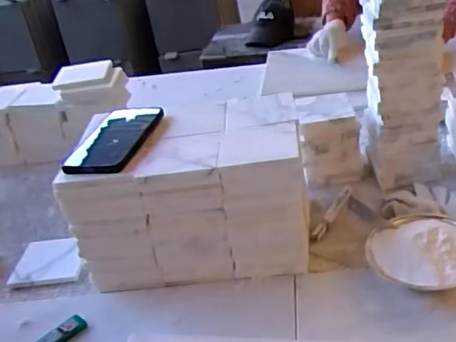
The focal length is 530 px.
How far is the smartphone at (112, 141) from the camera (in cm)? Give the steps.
Edge pixels: (62, 170), (163, 110)
Actual size parallel to the image plane ~ 15.7 cm
Size in the image = sqrt((163 - 62)**2 + (170 - 110)**2) = 117 px
Depth = focal length * actual size / size in the image = 530 * 15.7 / 117 = 71.1 cm
